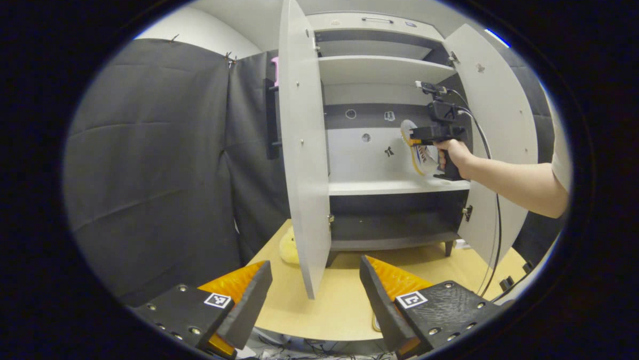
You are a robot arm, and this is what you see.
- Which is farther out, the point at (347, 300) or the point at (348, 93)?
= point at (348, 93)
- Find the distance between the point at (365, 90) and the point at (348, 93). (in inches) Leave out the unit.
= 3.3
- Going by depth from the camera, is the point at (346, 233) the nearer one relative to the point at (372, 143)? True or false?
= True.
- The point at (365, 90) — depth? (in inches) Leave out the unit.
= 26.4
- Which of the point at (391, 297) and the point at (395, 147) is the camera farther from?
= point at (395, 147)
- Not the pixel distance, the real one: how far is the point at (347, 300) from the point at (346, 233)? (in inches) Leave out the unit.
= 10.8
